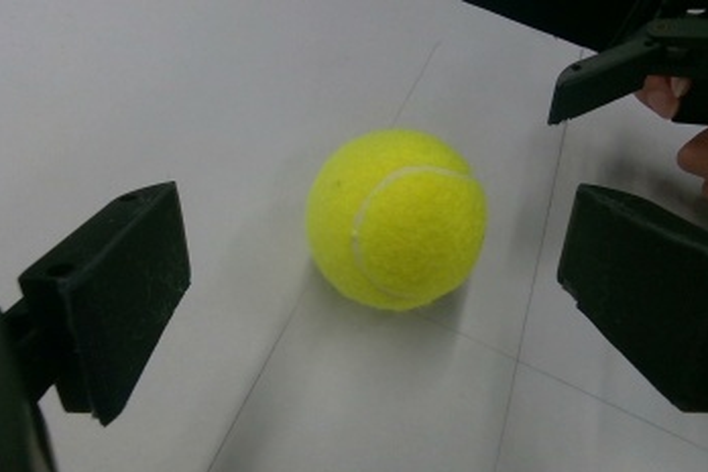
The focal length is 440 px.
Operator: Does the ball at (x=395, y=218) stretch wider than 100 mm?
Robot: No.
